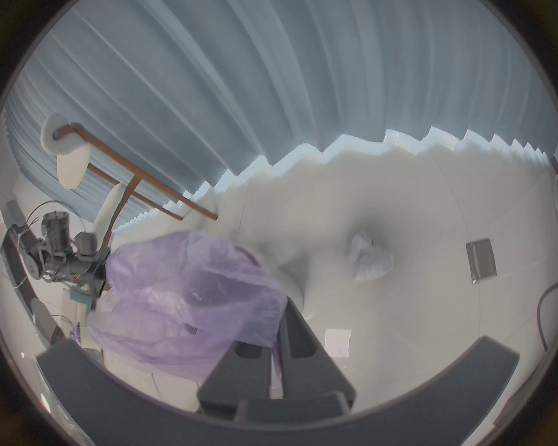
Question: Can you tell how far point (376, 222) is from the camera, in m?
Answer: 0.397 m

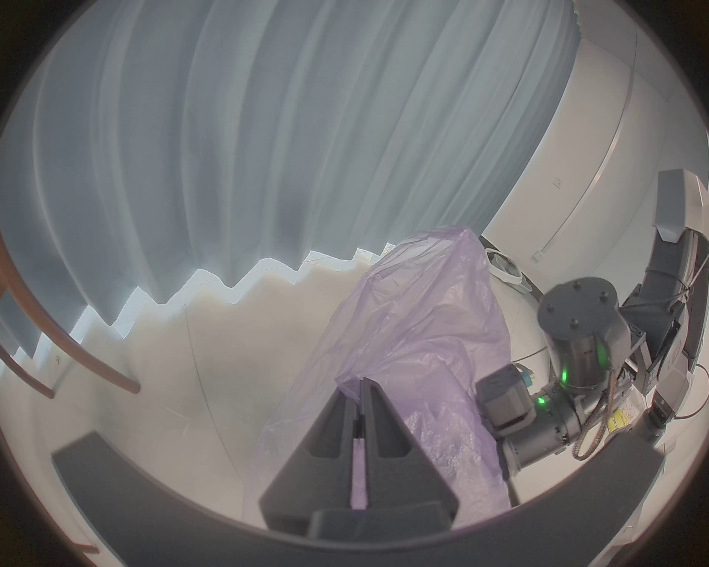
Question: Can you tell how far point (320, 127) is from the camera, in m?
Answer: 0.352 m

